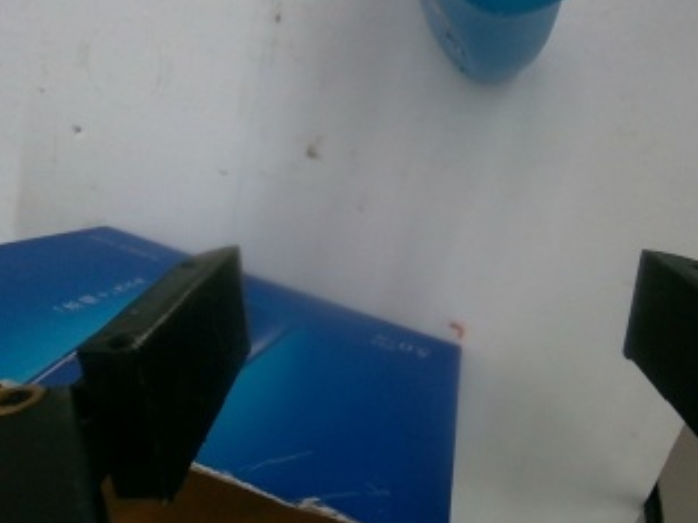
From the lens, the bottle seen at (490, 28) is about 0.134 metres away.
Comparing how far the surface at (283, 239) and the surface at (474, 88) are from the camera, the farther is the surface at (283, 239).
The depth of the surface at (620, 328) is 0.265 metres.
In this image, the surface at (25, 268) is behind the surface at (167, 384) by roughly 0.166 metres.
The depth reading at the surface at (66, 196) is 0.333 metres.
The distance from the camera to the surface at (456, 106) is 0.260 metres.
